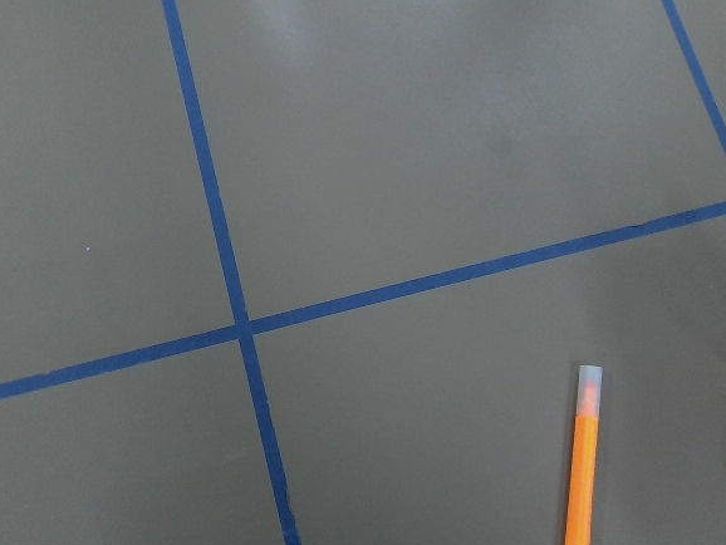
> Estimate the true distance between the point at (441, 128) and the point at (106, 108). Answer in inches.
About 10.0in
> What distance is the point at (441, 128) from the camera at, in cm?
About 45.2cm
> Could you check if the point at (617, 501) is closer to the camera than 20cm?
Nope
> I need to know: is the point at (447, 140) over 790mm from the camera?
Nope
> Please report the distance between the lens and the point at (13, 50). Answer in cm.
About 43.9cm
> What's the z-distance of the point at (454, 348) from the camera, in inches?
About 16.6in
